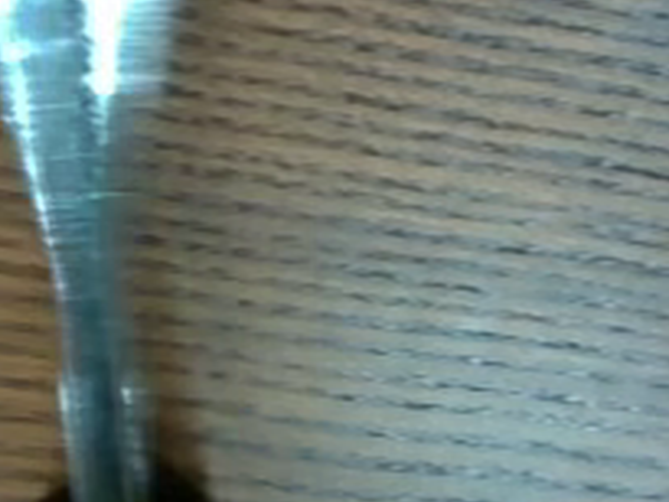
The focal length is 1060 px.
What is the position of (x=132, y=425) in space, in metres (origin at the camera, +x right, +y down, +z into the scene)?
(-0.017, 0.015, 0.090)

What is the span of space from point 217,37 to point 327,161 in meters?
0.013

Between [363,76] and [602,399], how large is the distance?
0.127 ft

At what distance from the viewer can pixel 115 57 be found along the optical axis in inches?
2.85

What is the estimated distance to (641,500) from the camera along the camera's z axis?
4.19 inches

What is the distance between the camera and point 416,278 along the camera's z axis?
0.088 m

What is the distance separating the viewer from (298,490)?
0.097 metres

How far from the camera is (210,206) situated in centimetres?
8.0

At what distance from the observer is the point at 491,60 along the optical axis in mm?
79

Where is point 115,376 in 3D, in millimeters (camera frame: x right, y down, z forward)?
(-18, 10, 87)

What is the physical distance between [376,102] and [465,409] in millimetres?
31

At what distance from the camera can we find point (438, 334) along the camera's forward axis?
0.092 metres

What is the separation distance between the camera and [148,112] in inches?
2.96

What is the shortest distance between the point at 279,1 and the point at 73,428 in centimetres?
4.0

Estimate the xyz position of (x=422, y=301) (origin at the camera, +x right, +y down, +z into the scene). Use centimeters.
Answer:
(0.7, 0.4, 8.9)

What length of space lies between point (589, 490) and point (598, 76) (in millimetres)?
41

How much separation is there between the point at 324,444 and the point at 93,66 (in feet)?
0.133

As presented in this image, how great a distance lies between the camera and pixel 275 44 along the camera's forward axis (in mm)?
75
